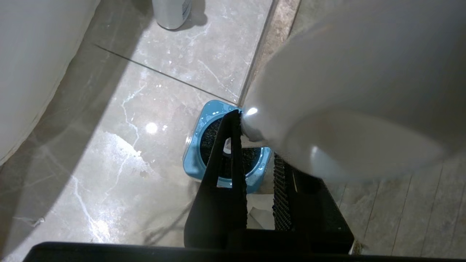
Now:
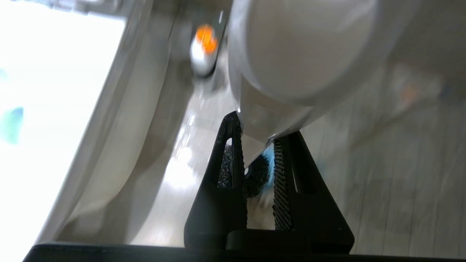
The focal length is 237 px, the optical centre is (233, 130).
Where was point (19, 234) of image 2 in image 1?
out of view
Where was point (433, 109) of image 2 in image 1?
out of view
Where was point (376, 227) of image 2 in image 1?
[381, 245]
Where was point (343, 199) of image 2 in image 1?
[348, 204]
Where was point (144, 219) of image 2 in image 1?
[45, 207]
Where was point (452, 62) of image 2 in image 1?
out of view
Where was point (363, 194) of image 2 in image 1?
[372, 199]
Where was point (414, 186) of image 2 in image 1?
[433, 195]
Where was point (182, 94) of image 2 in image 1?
[135, 16]
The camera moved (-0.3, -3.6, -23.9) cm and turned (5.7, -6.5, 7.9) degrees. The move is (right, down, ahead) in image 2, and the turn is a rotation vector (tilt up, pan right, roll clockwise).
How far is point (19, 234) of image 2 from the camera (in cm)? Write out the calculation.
Match in image 1: out of view, so can't triangulate
Depth by eye ≈ 26.1 cm
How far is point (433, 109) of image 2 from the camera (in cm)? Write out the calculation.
Match in image 1: out of view, so can't triangulate
Depth by eye ≈ 78.9 cm
